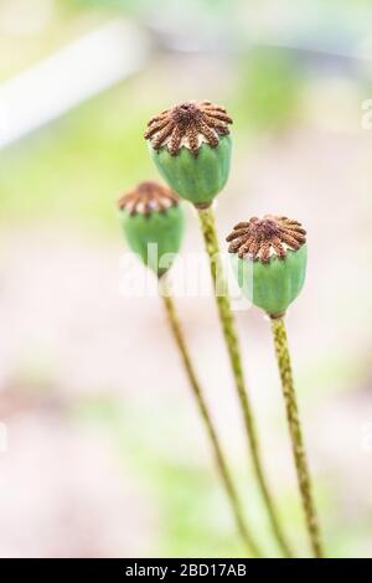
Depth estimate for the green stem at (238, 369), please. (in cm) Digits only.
33.1
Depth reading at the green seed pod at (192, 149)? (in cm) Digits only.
29.9
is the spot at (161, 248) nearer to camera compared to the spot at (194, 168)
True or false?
False.
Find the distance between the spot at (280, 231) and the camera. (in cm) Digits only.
29.9
